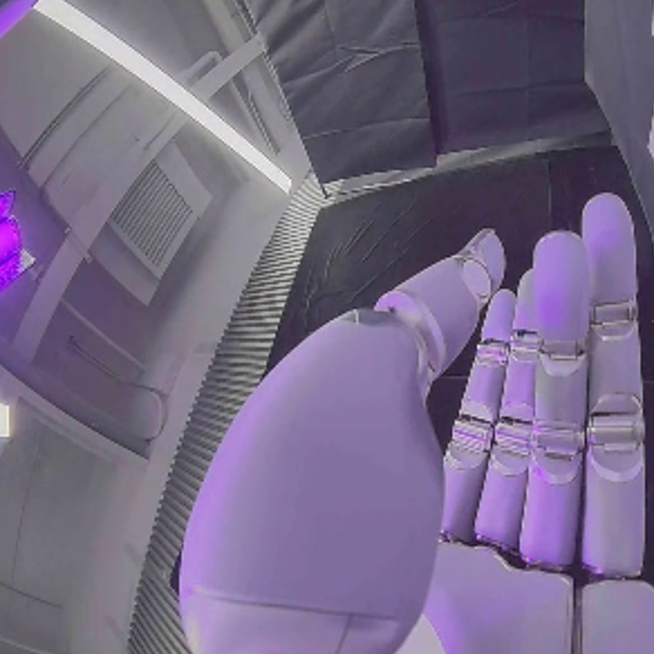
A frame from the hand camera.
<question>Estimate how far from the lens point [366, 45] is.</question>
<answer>92.2 centimeters</answer>
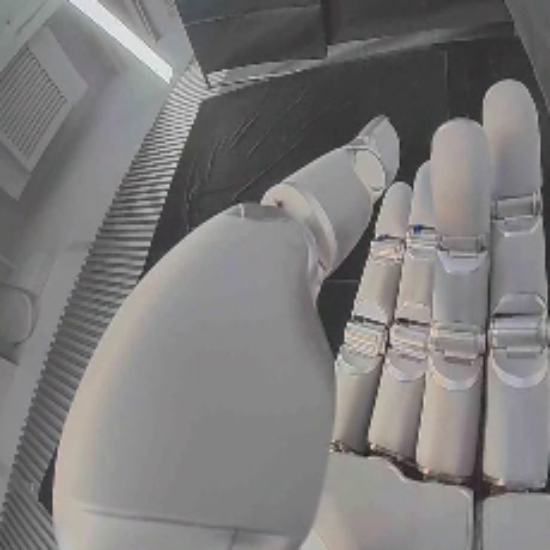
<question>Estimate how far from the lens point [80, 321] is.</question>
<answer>139.2 centimeters</answer>
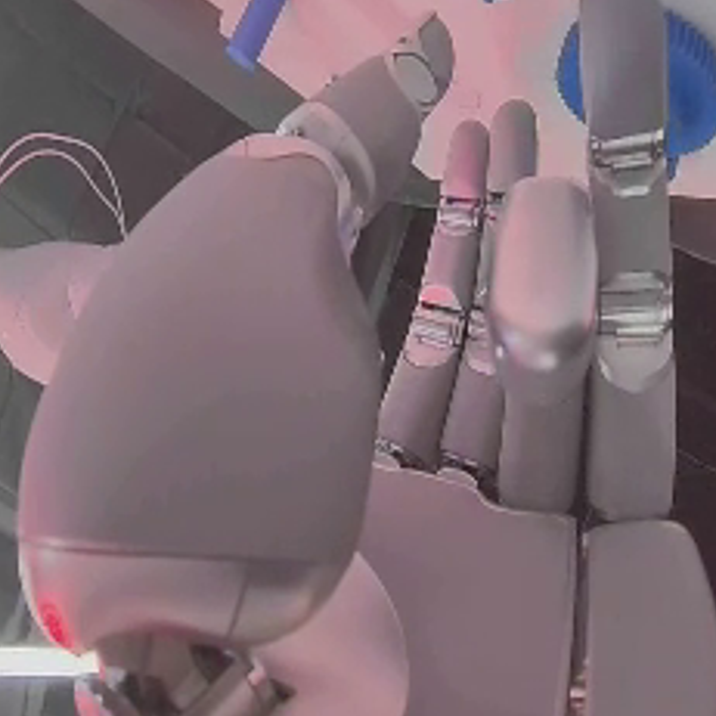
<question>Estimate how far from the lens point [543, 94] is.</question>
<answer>15.2 centimeters</answer>
